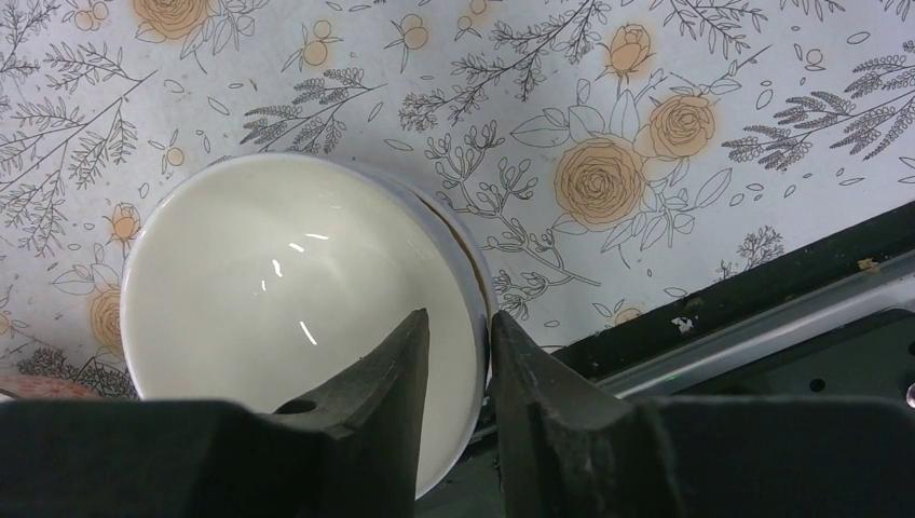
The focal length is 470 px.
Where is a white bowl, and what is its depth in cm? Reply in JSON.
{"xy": [290, 254], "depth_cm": 16.1}
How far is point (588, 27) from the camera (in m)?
0.197
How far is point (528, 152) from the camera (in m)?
0.209
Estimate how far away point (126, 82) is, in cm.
22.8
